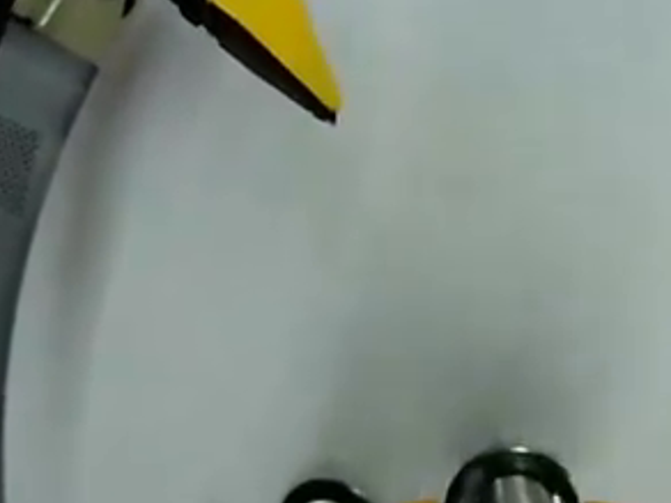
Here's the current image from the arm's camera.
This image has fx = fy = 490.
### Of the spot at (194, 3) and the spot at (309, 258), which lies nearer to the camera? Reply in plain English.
The spot at (194, 3) is in front.

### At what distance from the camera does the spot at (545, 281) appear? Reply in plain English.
Close to 14cm.

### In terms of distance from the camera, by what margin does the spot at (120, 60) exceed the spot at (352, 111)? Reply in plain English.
Estimated 5cm.

